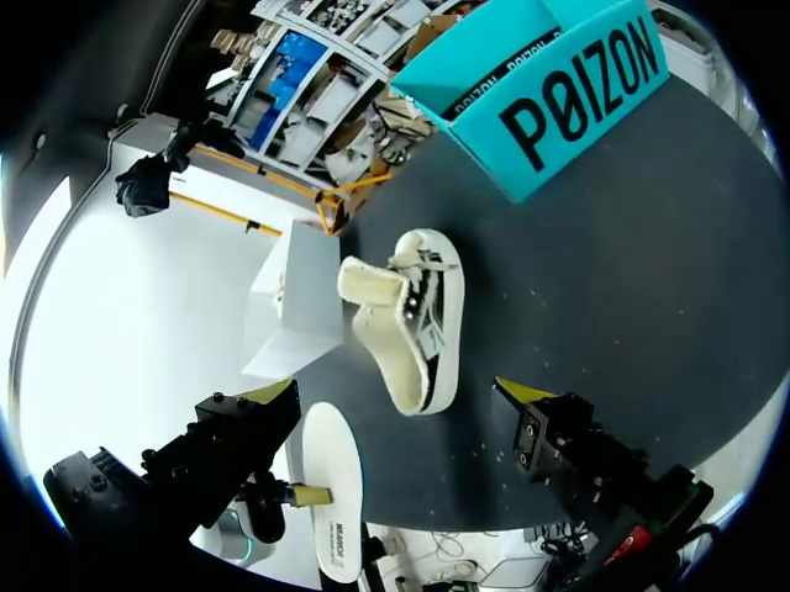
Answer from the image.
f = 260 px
1. How far apart are the insole at x=336, y=500 and the shoe at x=420, y=328 in real space, point to point? (in centimeters) Digits only.
22.5
2. Looking at the shoe, how wide is it? (in centimeters) Digits only.
13.8
3. What's the end-to-end length of the shoe? (in centimeters) Digits only.
20.3
